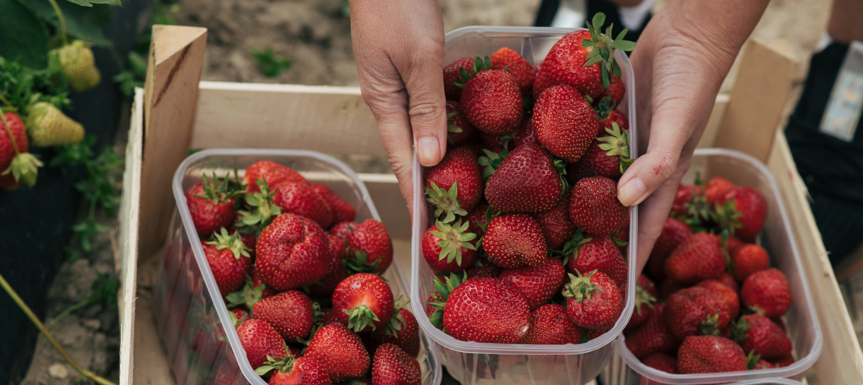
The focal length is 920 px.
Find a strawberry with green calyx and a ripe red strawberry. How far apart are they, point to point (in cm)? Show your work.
Strawberry with green calyx: at (526, 181), depth: about 49.8 cm
Ripe red strawberry: at (584, 60), depth: about 52.2 cm
Difference across the image: about 7.8 cm
Depth difference = 52.2 - 49.8 = 2.4 cm
Total distance = sqrt(difference across the image^2 + depth difference^2) = sqrt(7.8^2 + 2.4^2) = 8.2 cm
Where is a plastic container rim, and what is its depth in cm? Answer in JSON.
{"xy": [421, 199], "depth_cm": 53.5}
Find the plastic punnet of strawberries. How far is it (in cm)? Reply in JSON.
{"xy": [531, 195], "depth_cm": 50.2}
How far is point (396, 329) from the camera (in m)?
0.543
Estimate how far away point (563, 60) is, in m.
0.525
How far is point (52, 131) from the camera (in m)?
0.640
